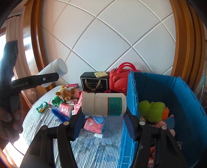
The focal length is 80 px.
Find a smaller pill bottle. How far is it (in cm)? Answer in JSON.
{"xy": [104, 104], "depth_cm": 9.9}
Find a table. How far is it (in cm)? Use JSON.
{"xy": [42, 116], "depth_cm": 55.1}
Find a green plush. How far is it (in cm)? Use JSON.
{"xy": [151, 111], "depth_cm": 39.8}
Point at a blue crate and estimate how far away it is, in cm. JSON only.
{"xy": [130, 103], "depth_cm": 27.5}
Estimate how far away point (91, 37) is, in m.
0.633
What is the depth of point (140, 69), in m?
0.705
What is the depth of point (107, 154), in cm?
32.8
